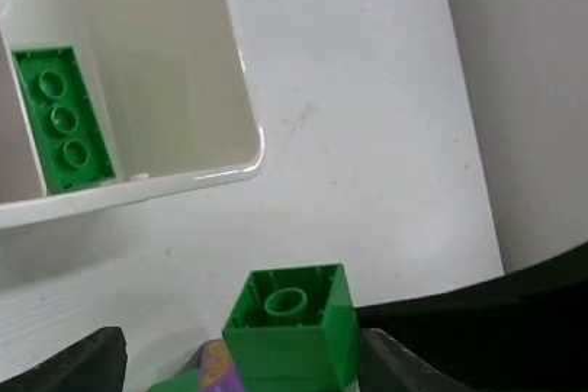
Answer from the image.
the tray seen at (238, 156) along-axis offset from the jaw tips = 11.3 centimeters
